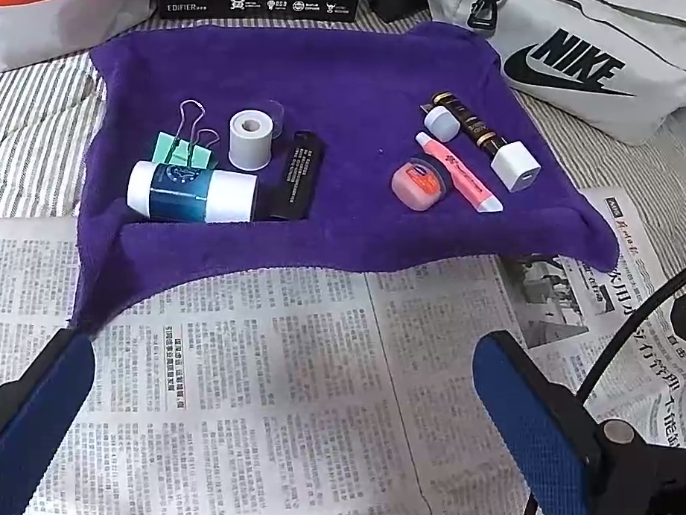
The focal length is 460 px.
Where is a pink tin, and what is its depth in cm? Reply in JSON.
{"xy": [415, 185], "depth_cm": 29.8}
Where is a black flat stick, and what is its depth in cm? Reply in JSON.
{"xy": [297, 180], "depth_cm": 30.0}
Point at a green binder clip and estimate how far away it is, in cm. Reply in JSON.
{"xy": [184, 144], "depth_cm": 30.0}
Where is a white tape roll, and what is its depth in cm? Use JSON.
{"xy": [252, 138], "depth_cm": 29.6}
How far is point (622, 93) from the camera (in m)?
0.359
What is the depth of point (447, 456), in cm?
20.8
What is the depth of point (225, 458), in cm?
20.1
